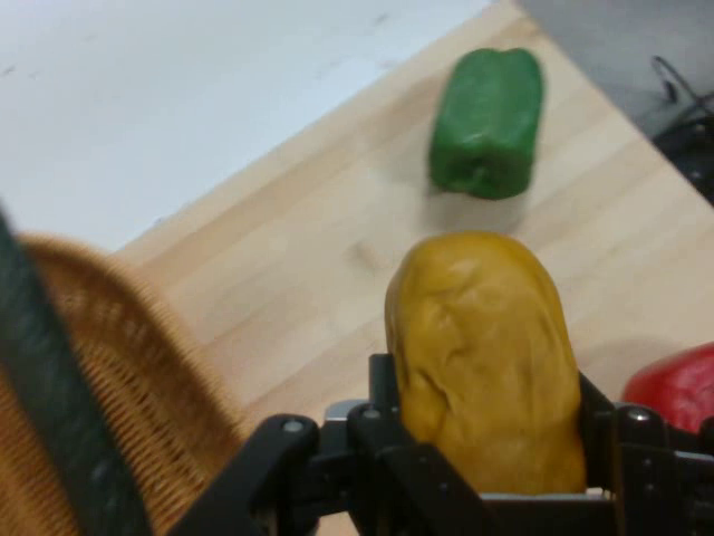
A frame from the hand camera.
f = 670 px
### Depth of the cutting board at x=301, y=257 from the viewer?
44.4 cm

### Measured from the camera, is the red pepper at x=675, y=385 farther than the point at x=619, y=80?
no

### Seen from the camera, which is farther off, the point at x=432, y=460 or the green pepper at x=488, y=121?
the green pepper at x=488, y=121

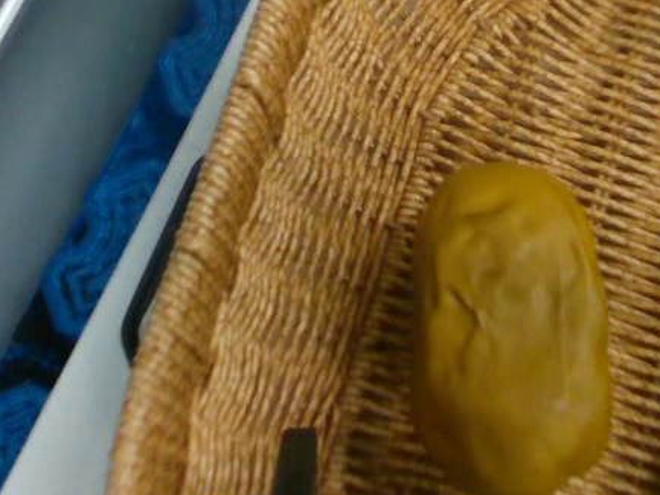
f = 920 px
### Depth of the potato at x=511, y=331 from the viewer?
22.9 cm

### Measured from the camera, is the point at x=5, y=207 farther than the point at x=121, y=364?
yes

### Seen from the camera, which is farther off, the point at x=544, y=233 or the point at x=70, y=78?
the point at x=70, y=78

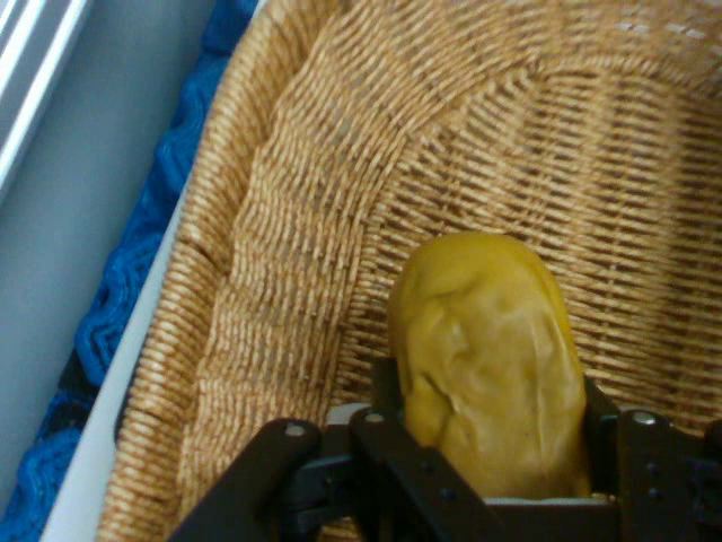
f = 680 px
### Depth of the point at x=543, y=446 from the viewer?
14.7 cm

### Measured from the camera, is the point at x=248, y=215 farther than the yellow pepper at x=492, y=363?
yes

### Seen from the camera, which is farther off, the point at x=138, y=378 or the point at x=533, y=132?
the point at x=533, y=132

